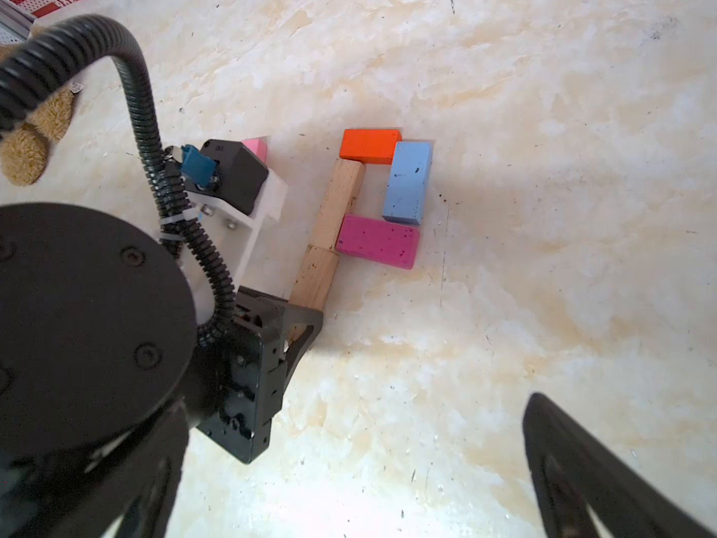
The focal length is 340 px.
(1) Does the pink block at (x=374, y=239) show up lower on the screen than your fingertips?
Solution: no
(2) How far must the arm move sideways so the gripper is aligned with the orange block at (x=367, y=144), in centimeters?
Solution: 1.4 centimeters to the right
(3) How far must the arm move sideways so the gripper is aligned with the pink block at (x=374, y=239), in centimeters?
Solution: 1.8 centimeters to the right
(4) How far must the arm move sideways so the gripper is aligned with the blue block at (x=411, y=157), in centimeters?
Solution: 4.8 centimeters to the right
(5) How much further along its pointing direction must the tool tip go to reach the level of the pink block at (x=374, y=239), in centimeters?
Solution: 17.0 centimeters
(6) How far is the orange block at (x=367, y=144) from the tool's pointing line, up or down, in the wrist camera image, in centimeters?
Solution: 1.6 centimeters up
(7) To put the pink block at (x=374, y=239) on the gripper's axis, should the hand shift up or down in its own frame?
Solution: down
